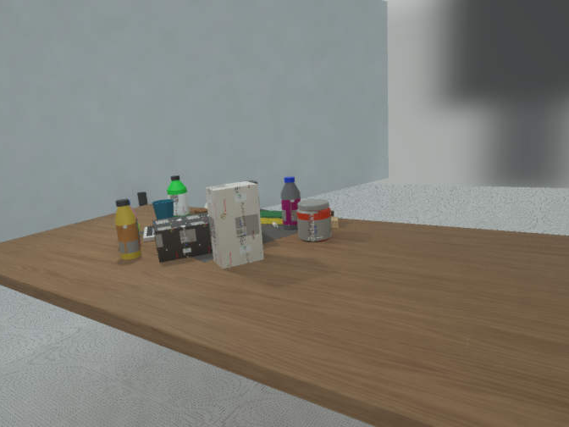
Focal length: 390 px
depth at the jar at (314,220) ... 0.942 m
lens-to-cup at (163,208) distance ... 1.191 m
deeper of pixel (239,220) and pixel (274,237) ... Pixel (274,237)
farther of pixel (157,213) and pixel (269,241) ... Pixel (157,213)
foreground pick, pixel (210,426) vs the bottle at (127,230) ... The bottle at (127,230)
